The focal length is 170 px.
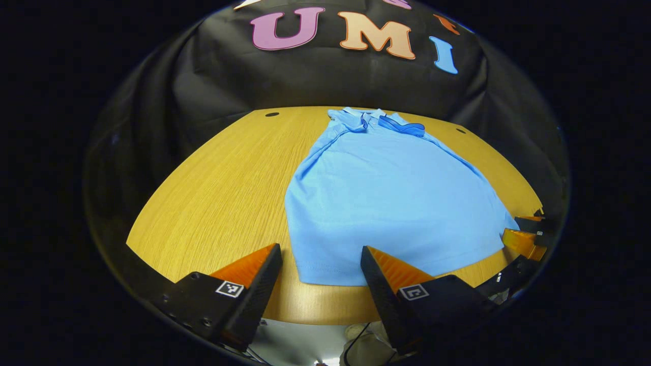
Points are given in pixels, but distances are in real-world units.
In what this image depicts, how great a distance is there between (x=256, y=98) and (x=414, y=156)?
0.67 m

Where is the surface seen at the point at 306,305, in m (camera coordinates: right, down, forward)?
(-0.016, 0.116, 0.105)

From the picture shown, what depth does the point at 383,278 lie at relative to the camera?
0.291 feet

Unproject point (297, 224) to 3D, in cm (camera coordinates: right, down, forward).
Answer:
(-2.9, 4.5, 16.7)

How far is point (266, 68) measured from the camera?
465mm

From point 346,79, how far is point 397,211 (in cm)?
63.8

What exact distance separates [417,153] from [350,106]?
1.542 ft

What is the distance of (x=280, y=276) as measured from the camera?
0.413ft

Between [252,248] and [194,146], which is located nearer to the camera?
[252,248]

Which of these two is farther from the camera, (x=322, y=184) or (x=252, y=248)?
(x=322, y=184)

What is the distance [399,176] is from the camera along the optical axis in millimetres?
233

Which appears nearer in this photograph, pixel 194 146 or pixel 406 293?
pixel 406 293

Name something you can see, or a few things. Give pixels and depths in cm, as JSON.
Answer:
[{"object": "tabletop", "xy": [218, 193], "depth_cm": 20.1}, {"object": "shirt", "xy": [392, 204], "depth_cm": 19.0}]

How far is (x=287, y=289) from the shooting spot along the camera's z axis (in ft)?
0.38

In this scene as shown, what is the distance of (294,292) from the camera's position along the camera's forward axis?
0.375 feet

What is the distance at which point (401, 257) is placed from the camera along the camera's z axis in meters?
0.14

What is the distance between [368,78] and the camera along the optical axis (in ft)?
1.69

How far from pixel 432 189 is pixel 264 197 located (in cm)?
24.0
